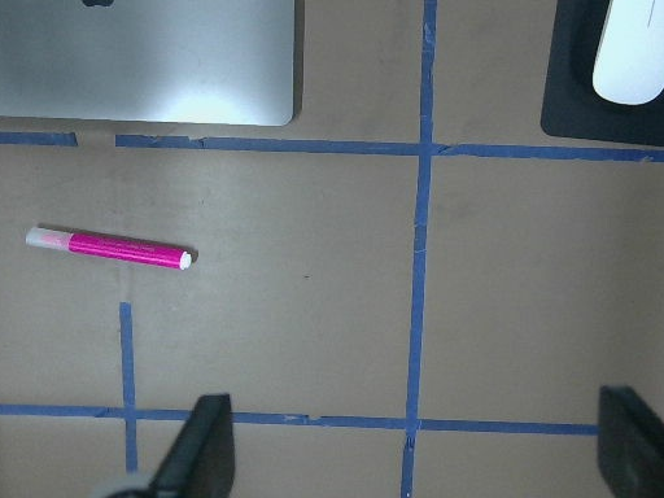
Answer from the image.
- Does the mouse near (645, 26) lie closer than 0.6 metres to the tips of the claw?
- yes
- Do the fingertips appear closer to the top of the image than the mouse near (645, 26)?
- no
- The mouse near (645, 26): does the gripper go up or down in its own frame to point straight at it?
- up
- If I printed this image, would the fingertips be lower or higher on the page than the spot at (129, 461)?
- higher
